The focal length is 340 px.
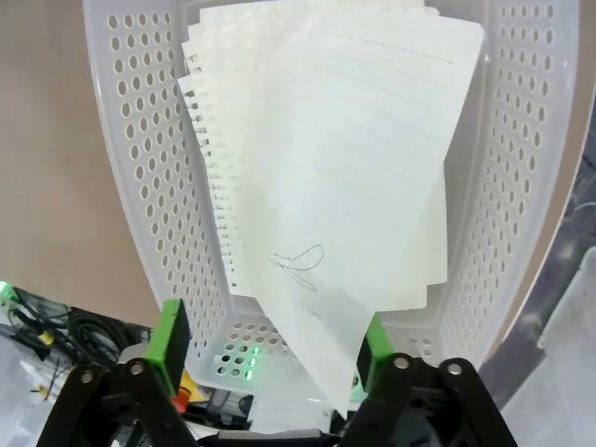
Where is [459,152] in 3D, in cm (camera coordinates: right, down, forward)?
(10.0, -4.9, 19.1)

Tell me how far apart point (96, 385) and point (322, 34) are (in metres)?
0.194

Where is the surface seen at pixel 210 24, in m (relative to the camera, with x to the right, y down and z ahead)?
(-0.053, -0.124, 0.173)

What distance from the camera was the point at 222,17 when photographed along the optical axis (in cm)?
17.0

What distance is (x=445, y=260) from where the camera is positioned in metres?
0.233

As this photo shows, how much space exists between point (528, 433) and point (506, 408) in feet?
0.947

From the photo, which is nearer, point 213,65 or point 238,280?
point 213,65

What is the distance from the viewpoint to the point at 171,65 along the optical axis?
0.590 feet

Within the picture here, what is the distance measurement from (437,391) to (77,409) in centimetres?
10.9

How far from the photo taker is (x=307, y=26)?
0.168 metres

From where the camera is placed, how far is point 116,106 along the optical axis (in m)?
0.143

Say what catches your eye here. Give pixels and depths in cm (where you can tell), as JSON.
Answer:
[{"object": "white perforated basket", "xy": [140, 140], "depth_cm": 16.5}, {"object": "flat sheet", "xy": [363, 186]}]

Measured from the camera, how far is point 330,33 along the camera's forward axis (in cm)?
16.6

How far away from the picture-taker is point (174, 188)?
205mm

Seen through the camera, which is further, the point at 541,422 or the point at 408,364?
the point at 541,422

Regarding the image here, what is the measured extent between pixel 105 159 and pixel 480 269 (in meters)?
0.289

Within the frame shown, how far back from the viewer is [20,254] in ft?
1.134

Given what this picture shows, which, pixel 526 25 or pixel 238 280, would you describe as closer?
pixel 526 25
